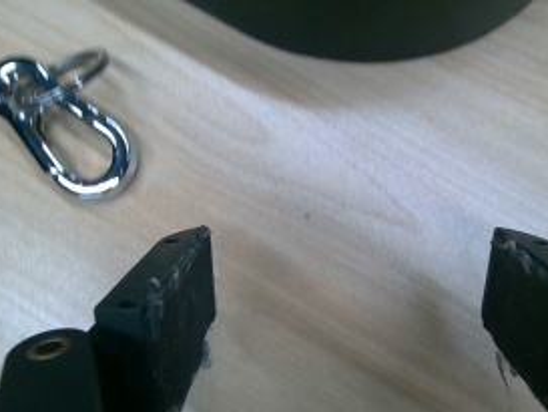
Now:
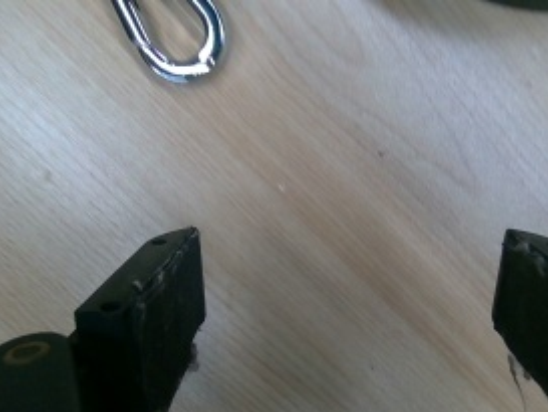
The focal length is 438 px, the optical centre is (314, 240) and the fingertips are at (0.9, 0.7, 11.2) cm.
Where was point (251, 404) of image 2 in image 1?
out of view
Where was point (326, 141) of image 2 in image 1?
[249, 218]
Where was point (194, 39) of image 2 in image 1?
[106, 159]
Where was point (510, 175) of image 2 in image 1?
[445, 202]
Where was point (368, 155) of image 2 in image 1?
[294, 220]
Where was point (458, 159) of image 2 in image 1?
[386, 201]
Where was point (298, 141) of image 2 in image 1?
[221, 225]
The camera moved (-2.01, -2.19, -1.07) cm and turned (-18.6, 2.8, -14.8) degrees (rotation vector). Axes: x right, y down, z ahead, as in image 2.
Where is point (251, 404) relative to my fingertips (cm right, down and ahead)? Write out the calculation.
Match in image 1: out of view, so can't triangulate
Estimated depth ~ 13.3 cm
Right of the camera = (x - centre x) * depth / focal length = (251 - 314) * 13.3 / 438 = -1.9 cm
Down from the camera = (y - centre y) * depth / focal length = (404 - 240) * 13.3 / 438 = 5.0 cm
Offset = (right, down, depth) - fingertips = (-1.9, 5.0, 13.3) - (0.9, 0.7, 11.2) = (-2.8, 4.3, 2.1) cm
If I closed now, would that point be between the fingertips? no
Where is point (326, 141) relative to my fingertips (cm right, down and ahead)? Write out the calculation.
Match in image 1: (249, 218)
Lens distortion: small
With the camera's turn undone = (249, 218) rotated by (18.6, -2.8, 14.8) degrees = (249, 48)
Parallax in y = 48 - 141 = -93 px
Pixels from centre = 48 - 240 = -192 px
Depth = (focal length * move down - pixels from centre * move ahead) / parallax = (438 * (-2.19) - (-192) * (-1.07)) / (-93) = (-959.22 - 205.44) / (-93) = -1164.66 / (-93) = 12.5 cm
Right of the camera = (x - centre x) * depth / focal length = (326 - 314) * 12.5 / 438 = 0.3 cm
Down from the camera = (y - centre y) * depth / focal length = (141 - 240) * 12.5 / 438 = -2.8 cm
Offset = (right, down, depth) - fingertips = (0.3, -2.8, 12.5) - (0.9, 0.7, 11.2) = (-0.6, -3.5, 1.3) cm
If I closed now, would that point be between the fingertips? no
